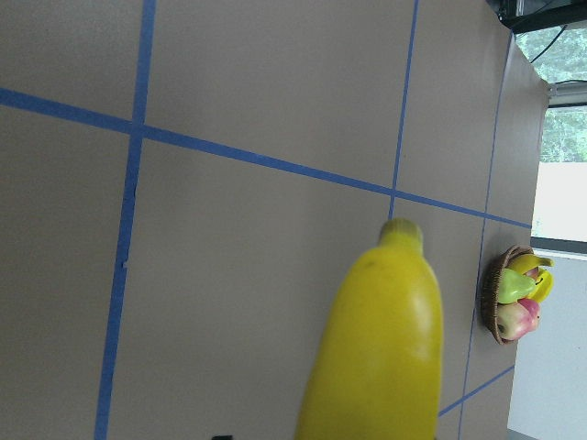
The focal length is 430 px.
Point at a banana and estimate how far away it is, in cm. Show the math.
Location: (373, 384)
Edge pixels: (326, 326), (442, 340)
Apparent size = √((442 − 326)² + (340 − 326)²) = 117 px
Real size ≈ 3.3 cm
Depth = focal length × real size / apparent size = 430 × 3.3 / 117 = 12.1 cm
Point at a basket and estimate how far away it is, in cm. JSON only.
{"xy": [492, 279], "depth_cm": 92.2}
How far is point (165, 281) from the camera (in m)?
0.353
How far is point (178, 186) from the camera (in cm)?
35.3
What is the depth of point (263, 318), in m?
0.442
